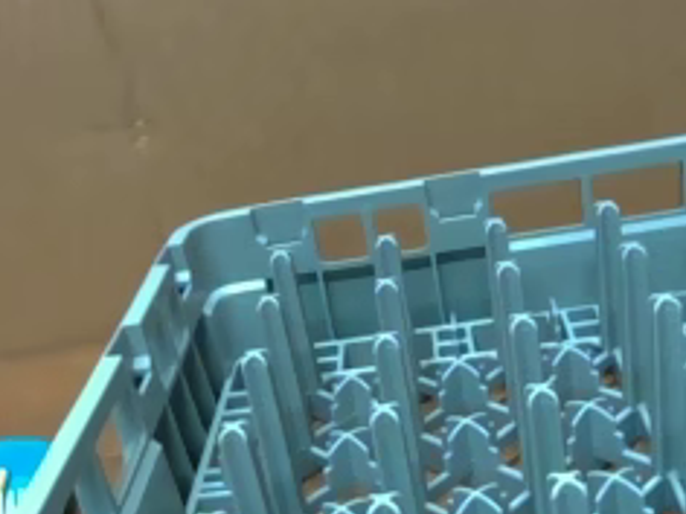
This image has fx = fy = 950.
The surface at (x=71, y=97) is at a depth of 59.1 cm.
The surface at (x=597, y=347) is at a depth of 47.7 cm.
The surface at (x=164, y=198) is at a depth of 61.5 cm.
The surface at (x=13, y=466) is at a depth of 48.0 cm.
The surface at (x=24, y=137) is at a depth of 60.0 cm.
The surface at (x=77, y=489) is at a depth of 31.4 cm.
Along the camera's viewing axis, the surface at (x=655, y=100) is 59.0 cm out.
